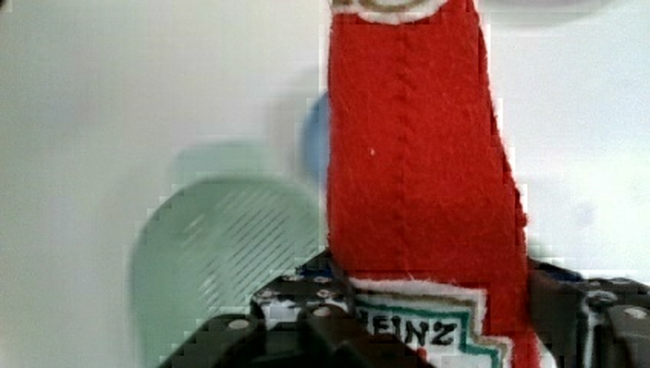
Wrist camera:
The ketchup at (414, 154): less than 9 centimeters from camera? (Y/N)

N

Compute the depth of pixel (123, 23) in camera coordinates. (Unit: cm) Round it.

Estimated at 43 centimeters.

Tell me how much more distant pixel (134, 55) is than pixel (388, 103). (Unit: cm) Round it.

Depth difference is 27 centimeters.

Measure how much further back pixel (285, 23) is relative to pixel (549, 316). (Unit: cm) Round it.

About 29 centimeters.

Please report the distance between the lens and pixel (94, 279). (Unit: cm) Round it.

Approximately 42 centimeters.

